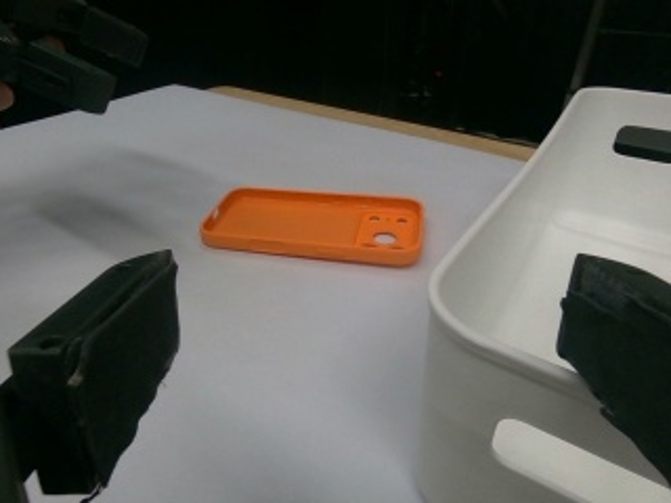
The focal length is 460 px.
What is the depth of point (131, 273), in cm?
8.1
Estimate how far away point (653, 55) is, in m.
1.477
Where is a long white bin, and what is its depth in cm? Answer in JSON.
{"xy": [663, 216], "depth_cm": 30.2}
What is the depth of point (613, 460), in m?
0.095
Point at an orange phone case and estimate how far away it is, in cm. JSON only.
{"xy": [351, 227], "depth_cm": 33.0}
